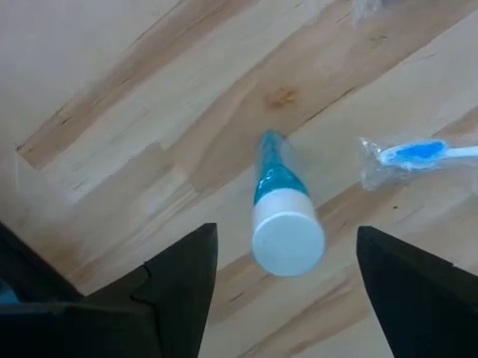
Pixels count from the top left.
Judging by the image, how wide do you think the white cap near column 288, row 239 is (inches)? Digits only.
0.8
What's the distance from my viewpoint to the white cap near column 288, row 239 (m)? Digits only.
0.097
